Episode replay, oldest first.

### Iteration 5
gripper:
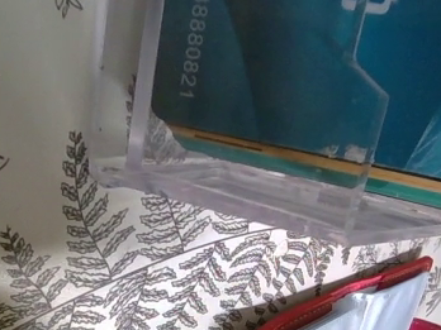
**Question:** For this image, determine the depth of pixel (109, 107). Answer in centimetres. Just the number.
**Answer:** 9.4


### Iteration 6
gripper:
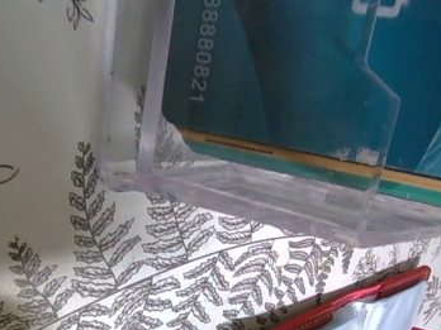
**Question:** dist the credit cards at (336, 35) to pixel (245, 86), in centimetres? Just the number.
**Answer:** 1.6

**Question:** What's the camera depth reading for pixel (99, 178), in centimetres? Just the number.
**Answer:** 9.4

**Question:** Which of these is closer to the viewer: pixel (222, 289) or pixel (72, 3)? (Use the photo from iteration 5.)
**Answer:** pixel (72, 3)

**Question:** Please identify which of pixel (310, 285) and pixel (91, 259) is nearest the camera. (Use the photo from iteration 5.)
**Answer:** pixel (91, 259)

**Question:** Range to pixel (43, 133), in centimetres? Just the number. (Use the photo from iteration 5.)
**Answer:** 8.5

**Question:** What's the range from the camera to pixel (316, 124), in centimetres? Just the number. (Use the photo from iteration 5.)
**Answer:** 7.9

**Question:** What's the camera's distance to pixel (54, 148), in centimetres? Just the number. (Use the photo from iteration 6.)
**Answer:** 8.6

